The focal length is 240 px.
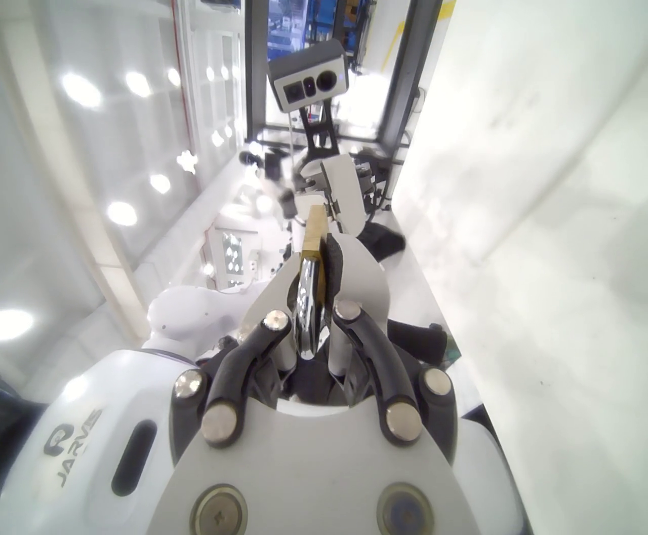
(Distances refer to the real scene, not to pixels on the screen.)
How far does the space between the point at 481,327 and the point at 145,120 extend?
4285 mm

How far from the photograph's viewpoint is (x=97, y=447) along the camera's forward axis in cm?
21.2

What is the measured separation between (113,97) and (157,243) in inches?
79.89

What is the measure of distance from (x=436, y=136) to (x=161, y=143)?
14.164 ft

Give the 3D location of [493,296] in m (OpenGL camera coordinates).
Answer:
(0.173, -0.041, -0.244)

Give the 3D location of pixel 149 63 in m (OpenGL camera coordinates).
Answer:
(-2.274, 2.500, -2.953)

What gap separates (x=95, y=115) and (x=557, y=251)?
3805 millimetres

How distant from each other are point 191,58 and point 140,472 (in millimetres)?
4853

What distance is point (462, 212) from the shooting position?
304 mm

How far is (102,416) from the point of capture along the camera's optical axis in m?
0.23

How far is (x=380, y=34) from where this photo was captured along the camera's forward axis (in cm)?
253.9

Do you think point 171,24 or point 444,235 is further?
point 171,24

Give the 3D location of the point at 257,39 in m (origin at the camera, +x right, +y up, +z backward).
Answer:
(-0.243, 0.787, -0.847)

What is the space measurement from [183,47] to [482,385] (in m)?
4.89

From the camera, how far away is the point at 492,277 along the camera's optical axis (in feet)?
0.81

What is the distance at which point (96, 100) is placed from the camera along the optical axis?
7.883 ft

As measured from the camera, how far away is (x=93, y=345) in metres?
3.13

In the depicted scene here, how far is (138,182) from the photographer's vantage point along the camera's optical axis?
3.25 m

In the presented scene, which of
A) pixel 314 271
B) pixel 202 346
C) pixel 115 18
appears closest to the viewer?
pixel 314 271

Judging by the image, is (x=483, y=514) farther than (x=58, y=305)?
No

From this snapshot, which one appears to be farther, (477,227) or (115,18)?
(115,18)

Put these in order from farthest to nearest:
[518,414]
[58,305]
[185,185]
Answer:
1. [185,185]
2. [58,305]
3. [518,414]

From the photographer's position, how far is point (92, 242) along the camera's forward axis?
8.713 feet
